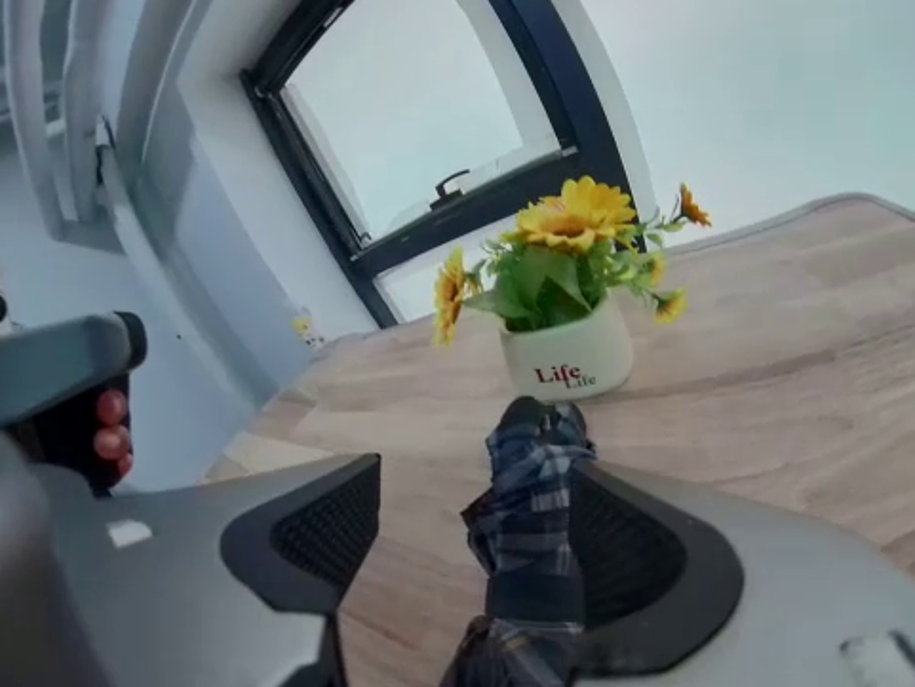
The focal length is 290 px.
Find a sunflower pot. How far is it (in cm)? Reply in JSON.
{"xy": [571, 347], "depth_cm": 22.7}
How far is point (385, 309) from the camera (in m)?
1.071
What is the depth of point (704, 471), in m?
0.141
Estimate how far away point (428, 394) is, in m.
0.377
